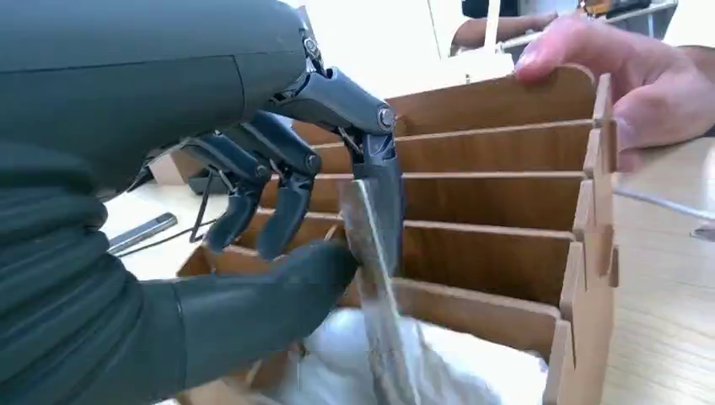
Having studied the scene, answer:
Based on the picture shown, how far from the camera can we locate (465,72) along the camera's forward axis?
0.393m

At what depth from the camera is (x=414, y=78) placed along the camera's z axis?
0.457 metres

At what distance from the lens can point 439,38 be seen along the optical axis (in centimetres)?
48.4
